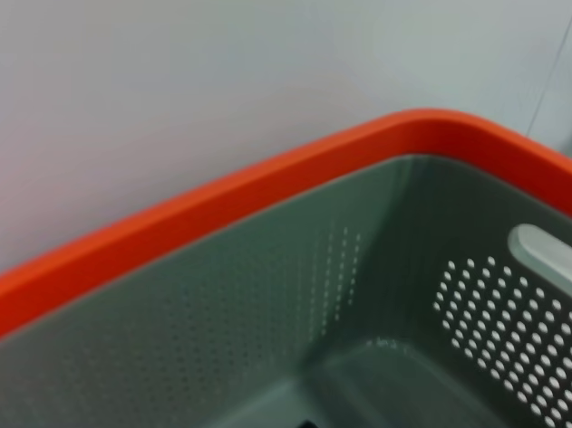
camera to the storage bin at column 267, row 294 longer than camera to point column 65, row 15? Yes
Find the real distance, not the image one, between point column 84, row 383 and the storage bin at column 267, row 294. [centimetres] 10.4 centimetres
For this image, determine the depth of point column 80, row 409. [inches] 10.7 inches
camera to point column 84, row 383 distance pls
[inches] 10.3 inches
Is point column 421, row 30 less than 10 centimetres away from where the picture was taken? No
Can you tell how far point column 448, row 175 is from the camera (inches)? 12.0 inches
